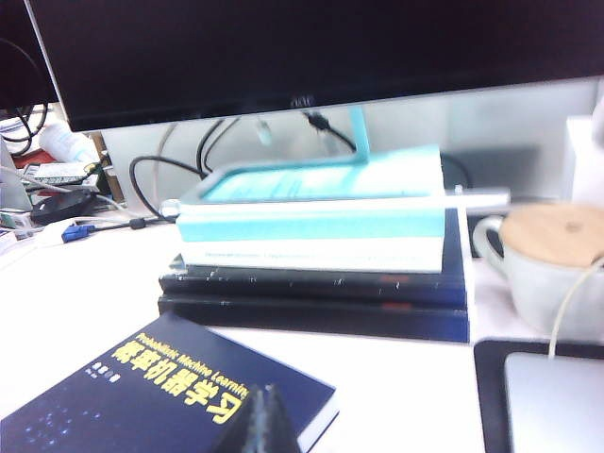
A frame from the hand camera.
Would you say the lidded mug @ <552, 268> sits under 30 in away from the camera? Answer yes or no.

Yes

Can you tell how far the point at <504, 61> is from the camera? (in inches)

13.7 in

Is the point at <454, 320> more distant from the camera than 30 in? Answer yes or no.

No

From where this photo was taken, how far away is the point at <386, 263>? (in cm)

37.0 cm

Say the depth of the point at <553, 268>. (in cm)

30.1 cm

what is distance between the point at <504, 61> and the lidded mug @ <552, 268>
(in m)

0.169 m

